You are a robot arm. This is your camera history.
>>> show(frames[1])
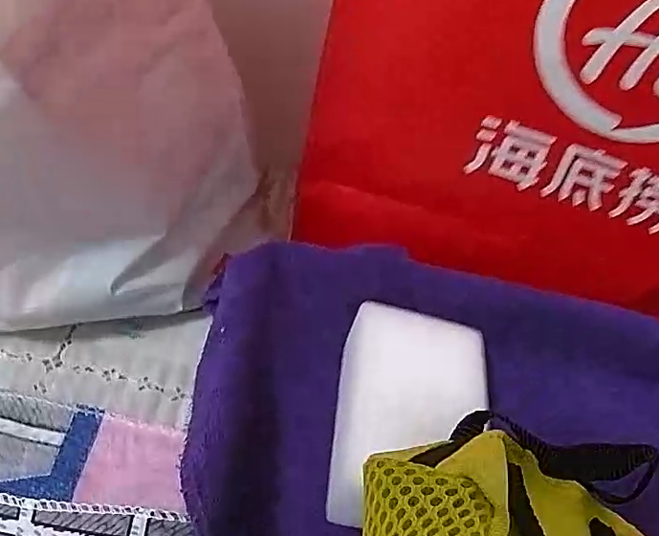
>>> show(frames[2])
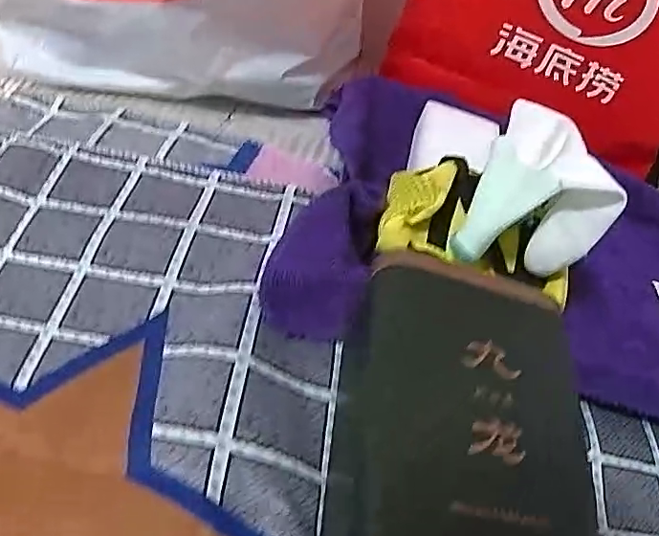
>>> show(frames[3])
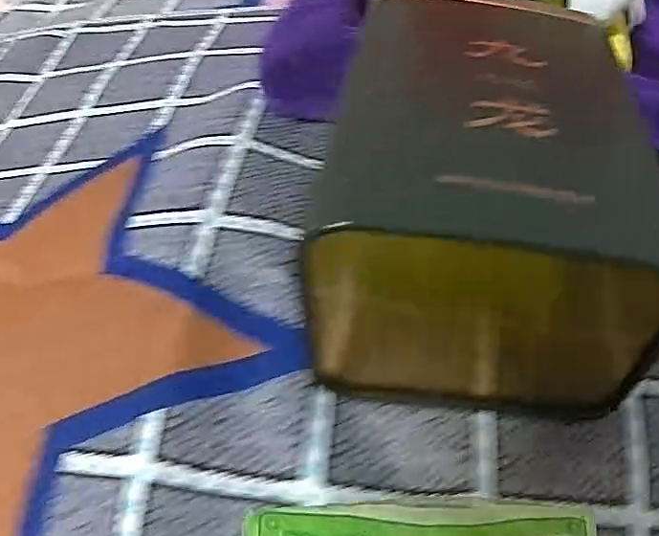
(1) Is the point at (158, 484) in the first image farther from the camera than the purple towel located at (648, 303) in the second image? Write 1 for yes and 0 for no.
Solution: 0
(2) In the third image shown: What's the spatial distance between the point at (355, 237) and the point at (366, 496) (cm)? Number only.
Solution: 6.4
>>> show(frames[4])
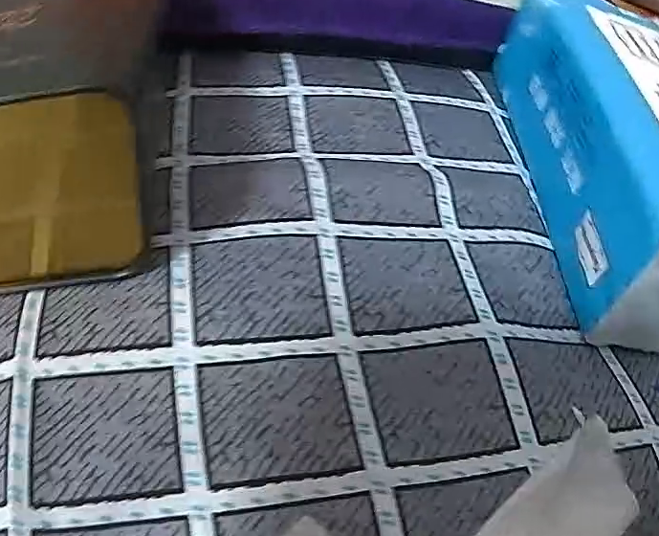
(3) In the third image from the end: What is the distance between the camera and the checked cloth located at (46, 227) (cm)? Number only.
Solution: 27.0
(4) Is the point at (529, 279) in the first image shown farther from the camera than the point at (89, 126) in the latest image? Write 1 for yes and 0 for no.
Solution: 1
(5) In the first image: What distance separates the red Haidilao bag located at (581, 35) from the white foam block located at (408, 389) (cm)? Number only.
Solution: 14.6
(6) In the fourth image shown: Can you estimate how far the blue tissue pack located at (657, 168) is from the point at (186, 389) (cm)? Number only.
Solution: 13.9
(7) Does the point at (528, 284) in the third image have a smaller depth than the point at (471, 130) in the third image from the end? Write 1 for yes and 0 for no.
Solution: 1
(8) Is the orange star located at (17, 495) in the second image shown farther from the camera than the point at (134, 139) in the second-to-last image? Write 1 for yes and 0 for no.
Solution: 0
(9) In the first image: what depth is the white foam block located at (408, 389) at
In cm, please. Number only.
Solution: 19.7
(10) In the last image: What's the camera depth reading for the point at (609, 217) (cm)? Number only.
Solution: 16.1
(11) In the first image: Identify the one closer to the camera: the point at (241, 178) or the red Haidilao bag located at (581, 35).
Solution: red Haidilao bag located at (581, 35)
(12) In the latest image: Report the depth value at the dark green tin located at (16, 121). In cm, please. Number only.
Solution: 11.2
